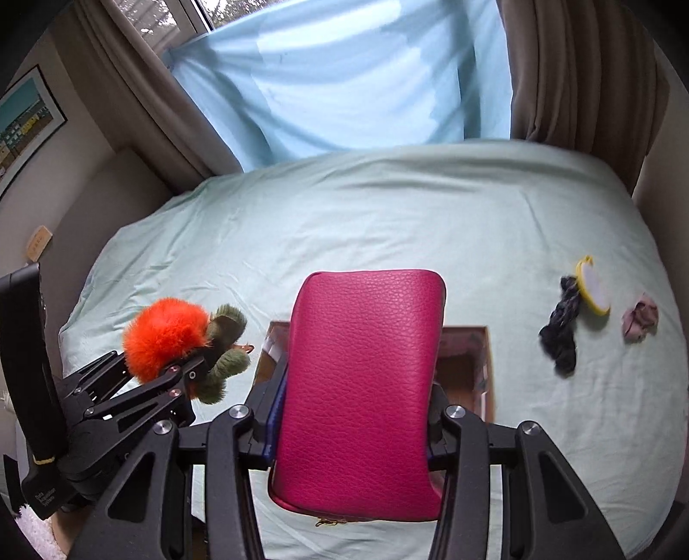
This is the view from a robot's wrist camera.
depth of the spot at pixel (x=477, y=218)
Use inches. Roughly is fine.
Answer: Around 20 in.
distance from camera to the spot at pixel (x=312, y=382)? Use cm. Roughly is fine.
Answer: Around 9 cm.
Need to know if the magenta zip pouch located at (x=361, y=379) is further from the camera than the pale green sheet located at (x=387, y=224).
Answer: No.
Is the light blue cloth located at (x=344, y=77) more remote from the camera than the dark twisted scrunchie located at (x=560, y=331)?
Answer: Yes.
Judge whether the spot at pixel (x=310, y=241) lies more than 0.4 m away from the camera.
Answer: Yes.
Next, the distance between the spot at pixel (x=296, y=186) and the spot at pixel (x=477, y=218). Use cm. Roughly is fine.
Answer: Around 52 cm.
